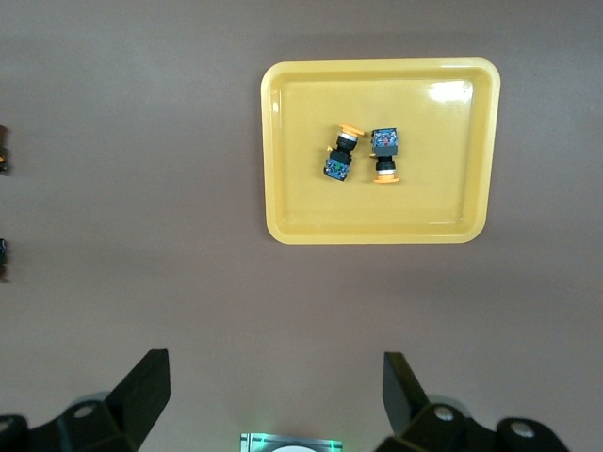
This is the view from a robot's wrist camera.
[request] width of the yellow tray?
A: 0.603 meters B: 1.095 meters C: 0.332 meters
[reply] C: 0.332 meters
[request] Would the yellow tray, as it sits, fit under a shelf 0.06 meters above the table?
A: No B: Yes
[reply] B: Yes
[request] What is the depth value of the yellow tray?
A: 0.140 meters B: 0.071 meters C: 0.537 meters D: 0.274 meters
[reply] C: 0.537 meters
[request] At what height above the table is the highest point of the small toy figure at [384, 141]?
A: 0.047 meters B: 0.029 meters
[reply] B: 0.029 meters
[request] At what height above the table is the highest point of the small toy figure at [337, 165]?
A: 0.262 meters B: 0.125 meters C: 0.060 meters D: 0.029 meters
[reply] D: 0.029 meters
